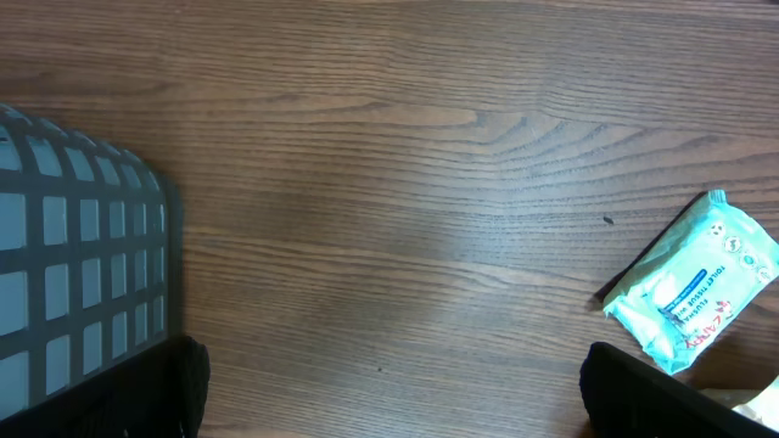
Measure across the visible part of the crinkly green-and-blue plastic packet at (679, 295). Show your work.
True size ≈ 12.1 cm
Edge pixels: (637, 339), (754, 220)
Apparent size = √((754 − 637)² + (339 − 220)²) = 167 px
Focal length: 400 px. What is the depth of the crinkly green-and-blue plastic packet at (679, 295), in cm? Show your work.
Distance = focal length × true size / apparent size = 400 × 12.1 / 167 = 29.0 cm
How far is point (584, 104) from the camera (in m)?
0.313
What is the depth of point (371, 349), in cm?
32.9
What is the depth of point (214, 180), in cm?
33.7
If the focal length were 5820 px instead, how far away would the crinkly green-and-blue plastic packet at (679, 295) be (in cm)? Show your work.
Distance = focal length × true size / apparent size = 5820 × 12.1 / 167 = 421.7 cm
